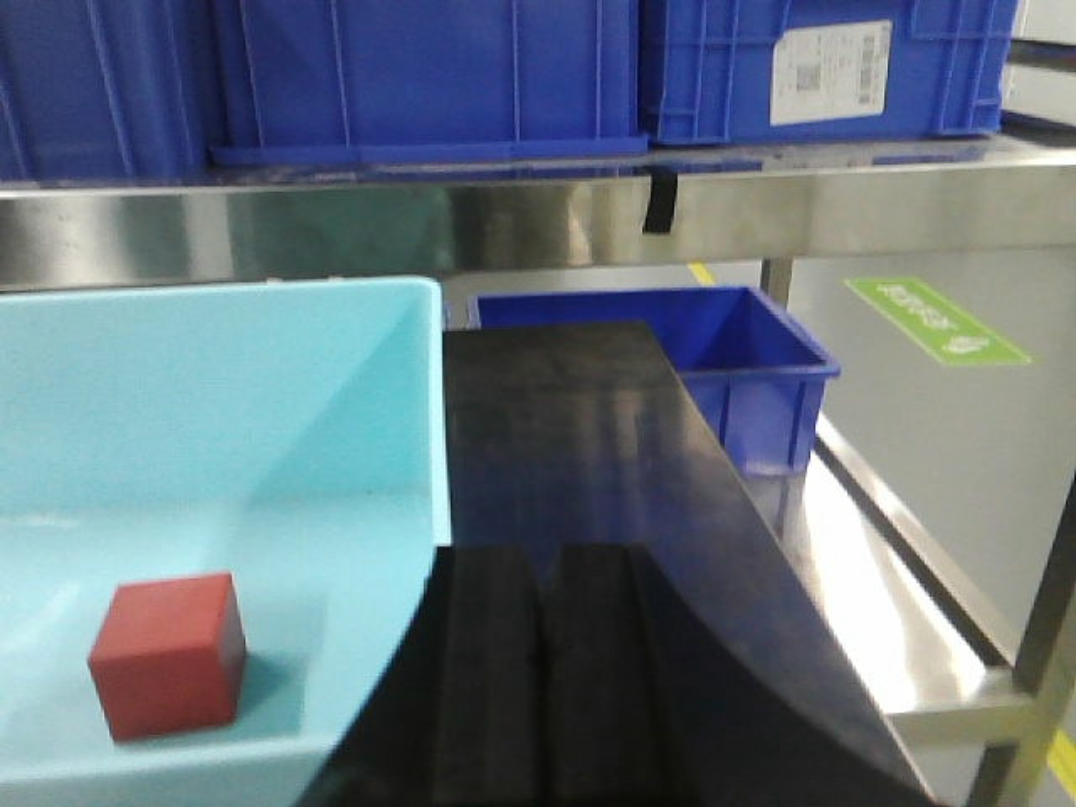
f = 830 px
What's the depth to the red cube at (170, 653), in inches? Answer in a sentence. The red cube at (170, 653) has a depth from the camera of 9.8 in.
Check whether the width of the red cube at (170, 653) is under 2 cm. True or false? false
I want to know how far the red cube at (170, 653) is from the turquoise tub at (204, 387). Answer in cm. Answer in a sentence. The distance of the red cube at (170, 653) from the turquoise tub at (204, 387) is about 13.5 cm.
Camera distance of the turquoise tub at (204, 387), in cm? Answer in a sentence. The turquoise tub at (204, 387) appears at a camera distance of 35.4 cm.
